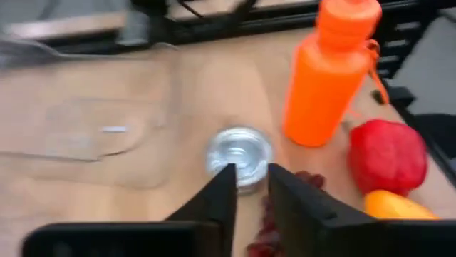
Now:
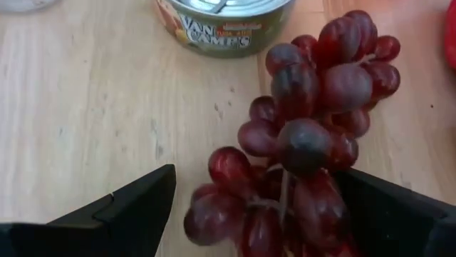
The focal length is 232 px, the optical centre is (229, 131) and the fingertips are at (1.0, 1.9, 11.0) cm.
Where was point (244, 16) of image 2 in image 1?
[250, 184]
